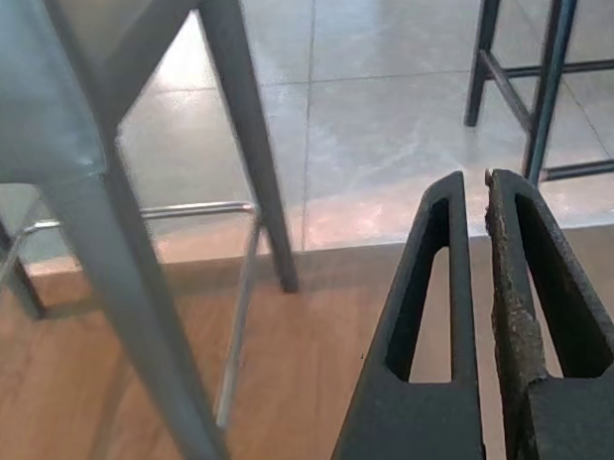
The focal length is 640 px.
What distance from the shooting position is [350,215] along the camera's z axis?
1147mm

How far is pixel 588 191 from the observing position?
1104 mm

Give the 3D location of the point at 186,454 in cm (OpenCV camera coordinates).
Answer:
(-9.8, 19.0, 57.5)

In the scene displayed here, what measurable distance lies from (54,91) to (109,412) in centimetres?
64.5

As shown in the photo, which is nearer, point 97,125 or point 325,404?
point 97,125

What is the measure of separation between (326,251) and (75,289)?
398mm

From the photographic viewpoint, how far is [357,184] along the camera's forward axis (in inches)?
47.66

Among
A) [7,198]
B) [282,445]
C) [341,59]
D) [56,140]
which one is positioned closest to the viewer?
[56,140]

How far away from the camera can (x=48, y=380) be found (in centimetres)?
96.7

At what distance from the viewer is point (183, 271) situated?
1.10m

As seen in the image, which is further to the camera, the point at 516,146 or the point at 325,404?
the point at 516,146

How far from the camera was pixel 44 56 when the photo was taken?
348mm

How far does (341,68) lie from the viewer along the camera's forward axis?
1565 millimetres

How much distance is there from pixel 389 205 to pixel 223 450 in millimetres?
644

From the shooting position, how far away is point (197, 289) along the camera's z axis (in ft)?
3.47

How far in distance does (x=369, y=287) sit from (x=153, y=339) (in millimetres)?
566

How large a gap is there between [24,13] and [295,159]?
97.2 centimetres

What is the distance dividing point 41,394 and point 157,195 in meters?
0.44

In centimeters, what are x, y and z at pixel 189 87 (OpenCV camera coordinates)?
(-26.6, -33.7, 157.0)

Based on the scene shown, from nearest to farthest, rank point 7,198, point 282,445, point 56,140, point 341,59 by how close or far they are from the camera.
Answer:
point 56,140
point 282,445
point 7,198
point 341,59

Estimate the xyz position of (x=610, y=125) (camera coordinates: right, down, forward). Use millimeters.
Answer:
(640, -222, 1255)

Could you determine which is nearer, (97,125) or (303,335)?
(97,125)

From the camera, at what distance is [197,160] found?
133.9 cm
